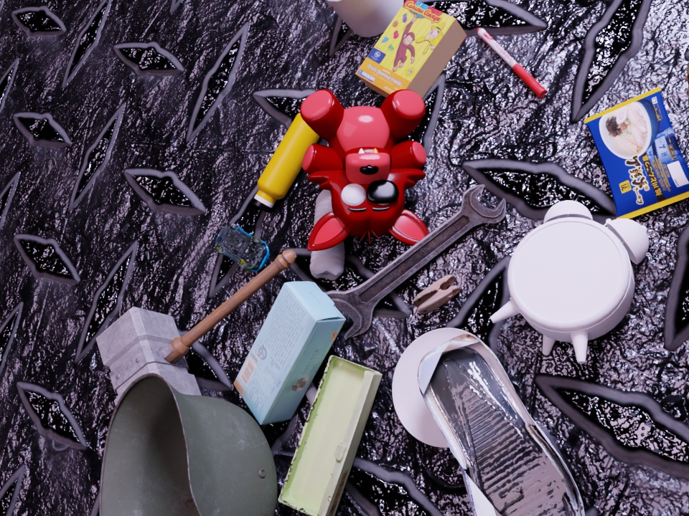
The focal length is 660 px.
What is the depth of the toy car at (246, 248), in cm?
93.7
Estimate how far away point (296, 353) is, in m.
0.79
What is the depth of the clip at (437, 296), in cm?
78.7
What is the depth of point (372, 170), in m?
0.76
